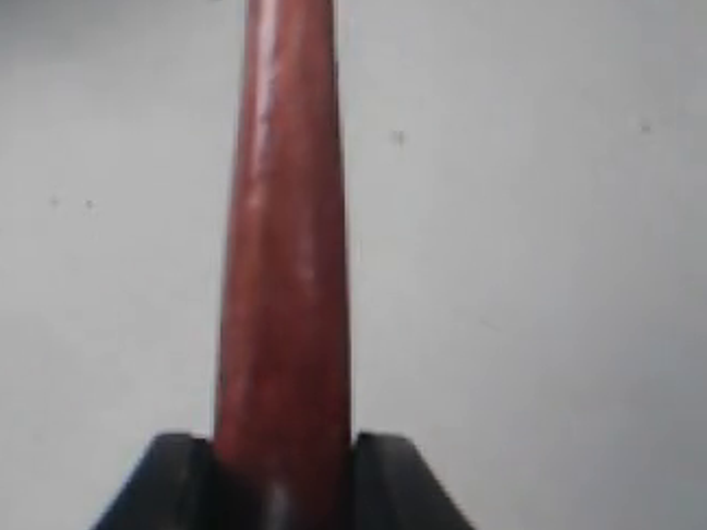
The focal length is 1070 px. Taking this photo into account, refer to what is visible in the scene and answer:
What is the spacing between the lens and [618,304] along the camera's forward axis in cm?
29.3

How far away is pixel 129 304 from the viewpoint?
0.834ft

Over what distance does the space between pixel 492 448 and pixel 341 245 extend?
200 mm

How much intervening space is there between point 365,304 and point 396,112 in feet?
0.163

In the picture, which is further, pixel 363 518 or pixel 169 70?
pixel 169 70

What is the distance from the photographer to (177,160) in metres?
0.244

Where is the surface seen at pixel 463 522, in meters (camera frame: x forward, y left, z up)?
(0.099, -0.010, -0.023)

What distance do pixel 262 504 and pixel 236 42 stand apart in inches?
6.01

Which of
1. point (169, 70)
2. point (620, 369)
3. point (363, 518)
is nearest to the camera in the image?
point (363, 518)

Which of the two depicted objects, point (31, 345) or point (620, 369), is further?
point (620, 369)

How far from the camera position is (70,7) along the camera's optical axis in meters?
0.226

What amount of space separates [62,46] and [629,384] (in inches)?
6.98

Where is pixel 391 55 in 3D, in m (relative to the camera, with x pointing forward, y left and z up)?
(0.250, -0.009, 0.049)

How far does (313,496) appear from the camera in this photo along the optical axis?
0.107 m

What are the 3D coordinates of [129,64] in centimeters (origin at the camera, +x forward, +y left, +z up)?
(23.4, 4.9, 4.4)

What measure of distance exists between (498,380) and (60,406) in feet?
0.376

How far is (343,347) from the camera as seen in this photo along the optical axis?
110 mm

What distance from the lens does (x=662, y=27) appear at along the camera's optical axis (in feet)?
0.875

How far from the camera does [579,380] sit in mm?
299

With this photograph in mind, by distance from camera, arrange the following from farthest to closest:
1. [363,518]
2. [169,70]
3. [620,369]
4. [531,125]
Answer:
1. [620,369]
2. [531,125]
3. [169,70]
4. [363,518]

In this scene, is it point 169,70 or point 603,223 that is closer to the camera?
point 169,70

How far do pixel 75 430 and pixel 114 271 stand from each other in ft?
0.140

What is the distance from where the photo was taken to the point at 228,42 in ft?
0.782
